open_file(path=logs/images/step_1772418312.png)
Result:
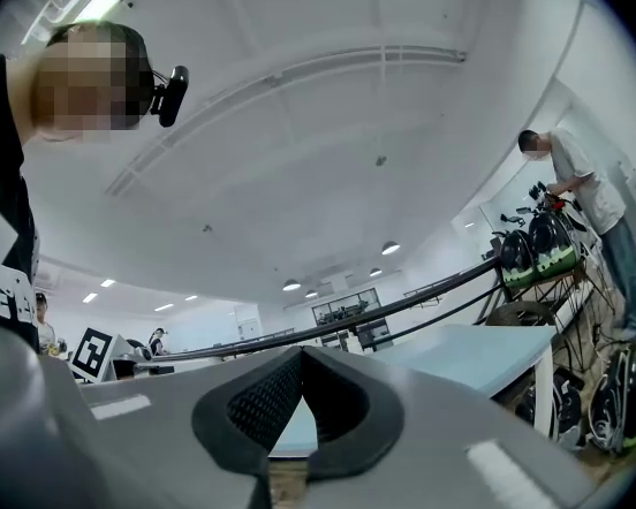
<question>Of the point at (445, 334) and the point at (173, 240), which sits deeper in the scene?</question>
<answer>the point at (173, 240)</answer>
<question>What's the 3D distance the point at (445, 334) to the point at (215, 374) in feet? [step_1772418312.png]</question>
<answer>4.2 feet</answer>
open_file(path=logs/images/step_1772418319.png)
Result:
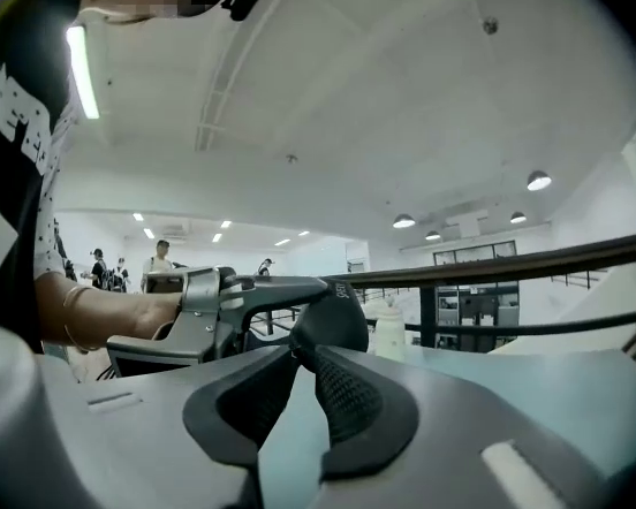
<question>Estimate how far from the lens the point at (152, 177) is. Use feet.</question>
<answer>7.2 feet</answer>
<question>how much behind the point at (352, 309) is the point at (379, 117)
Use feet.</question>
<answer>7.7 feet</answer>
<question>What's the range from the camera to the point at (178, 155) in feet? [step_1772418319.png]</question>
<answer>7.7 feet</answer>
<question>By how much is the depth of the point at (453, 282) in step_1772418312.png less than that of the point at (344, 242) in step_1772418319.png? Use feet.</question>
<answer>17.6 feet</answer>
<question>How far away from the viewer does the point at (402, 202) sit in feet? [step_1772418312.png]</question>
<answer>14.8 feet</answer>
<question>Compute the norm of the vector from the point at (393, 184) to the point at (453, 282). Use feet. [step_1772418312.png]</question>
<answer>10.9 feet</answer>
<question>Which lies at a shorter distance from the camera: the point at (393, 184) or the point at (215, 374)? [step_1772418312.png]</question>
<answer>the point at (215, 374)</answer>
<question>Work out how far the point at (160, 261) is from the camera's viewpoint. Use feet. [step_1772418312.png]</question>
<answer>8.5 feet</answer>
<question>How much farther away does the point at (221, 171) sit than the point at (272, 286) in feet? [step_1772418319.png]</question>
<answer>9.0 feet</answer>
